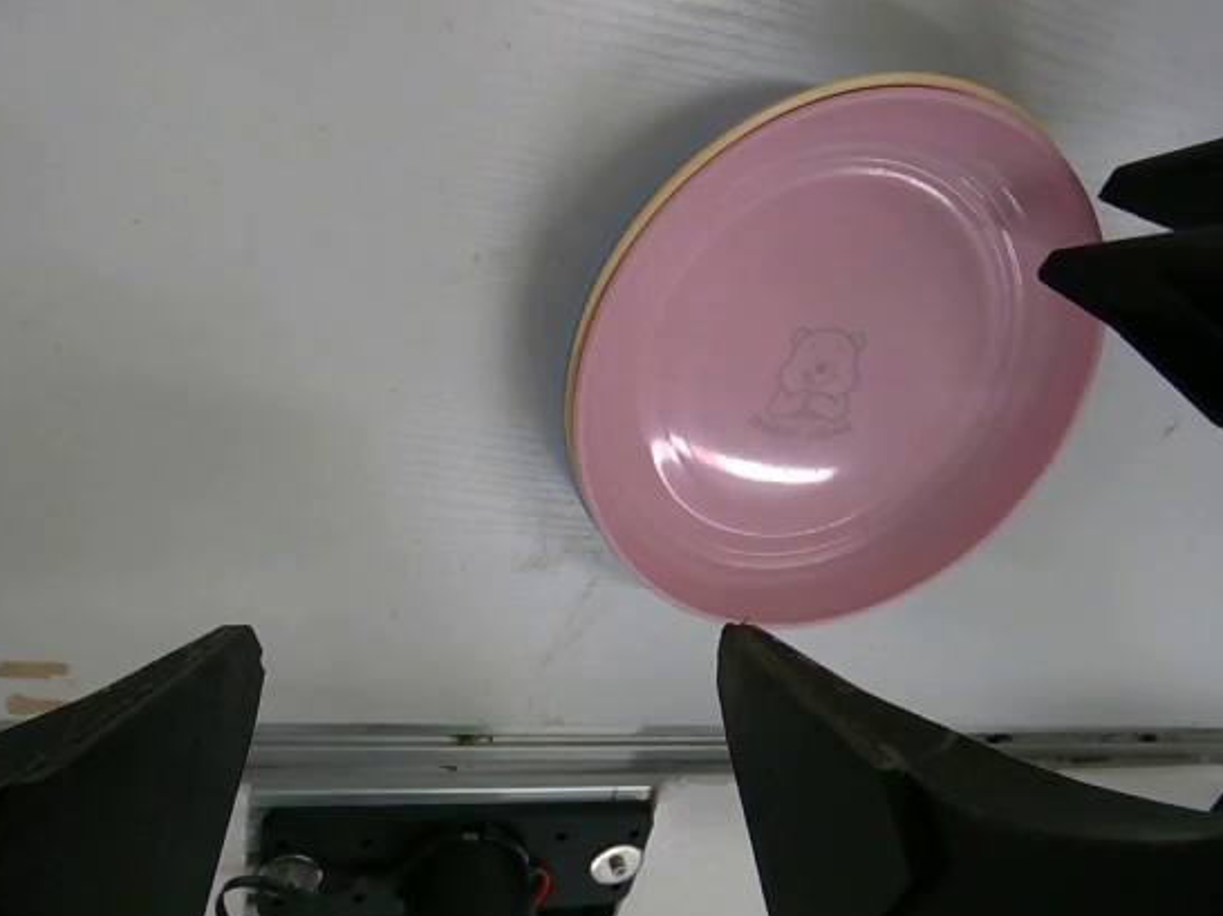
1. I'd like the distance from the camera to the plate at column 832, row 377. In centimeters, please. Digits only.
33.5
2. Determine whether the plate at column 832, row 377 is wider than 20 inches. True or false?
False
